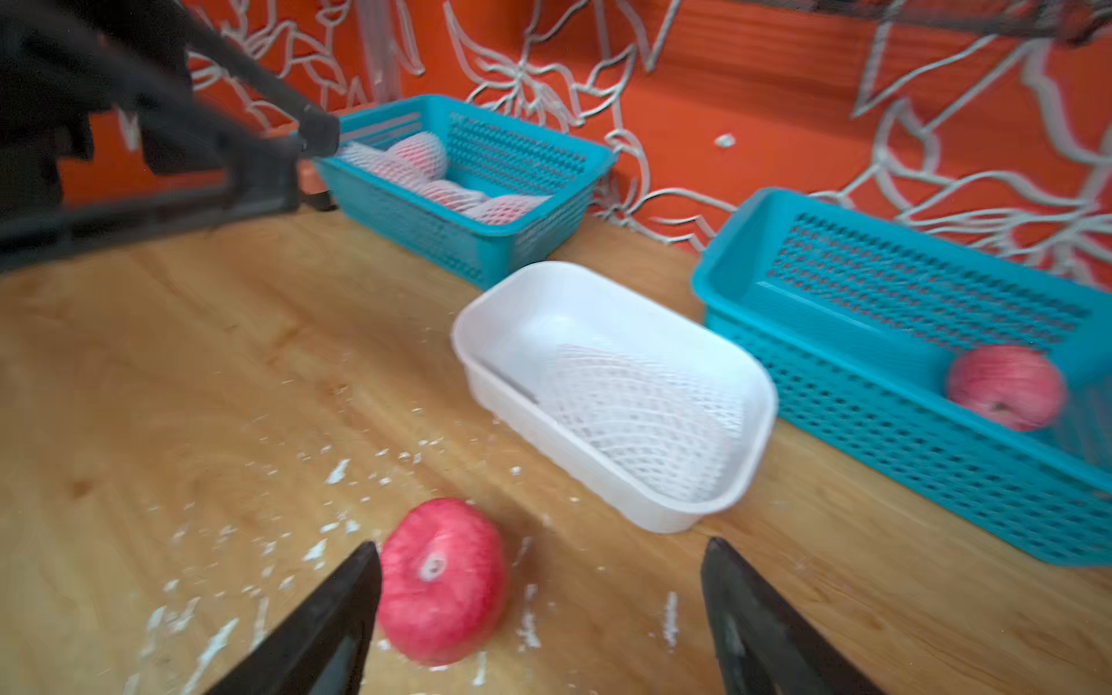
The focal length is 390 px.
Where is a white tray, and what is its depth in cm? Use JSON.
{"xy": [553, 305], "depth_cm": 43.0}
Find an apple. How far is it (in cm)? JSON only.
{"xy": [442, 604], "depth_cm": 19.5}
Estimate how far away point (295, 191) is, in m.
0.133
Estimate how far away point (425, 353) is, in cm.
39.6
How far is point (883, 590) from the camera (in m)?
0.272
